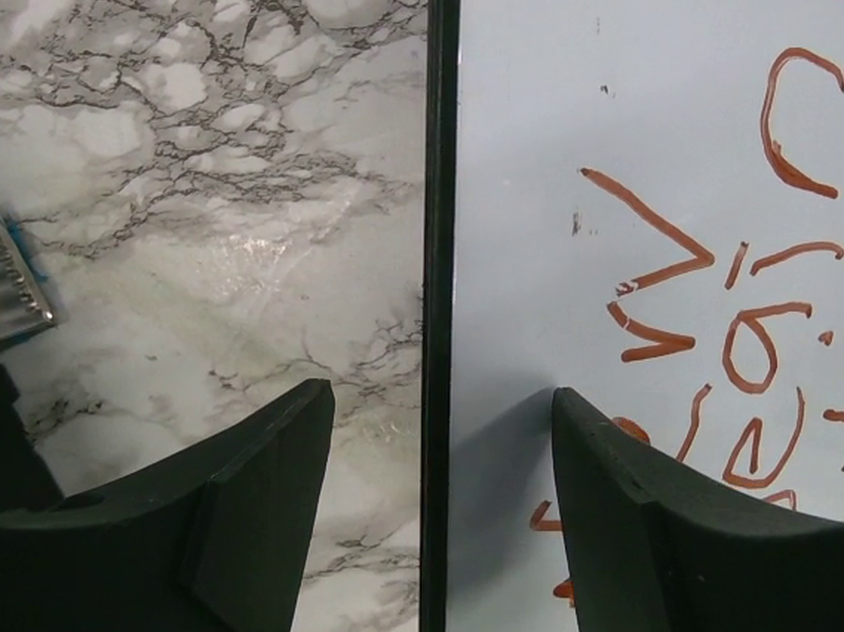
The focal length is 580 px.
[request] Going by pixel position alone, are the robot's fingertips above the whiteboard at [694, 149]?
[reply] no
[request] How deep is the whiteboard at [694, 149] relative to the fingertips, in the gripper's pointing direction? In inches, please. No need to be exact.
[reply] 2 in
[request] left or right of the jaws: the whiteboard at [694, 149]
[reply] right
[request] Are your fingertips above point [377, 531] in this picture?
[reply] yes
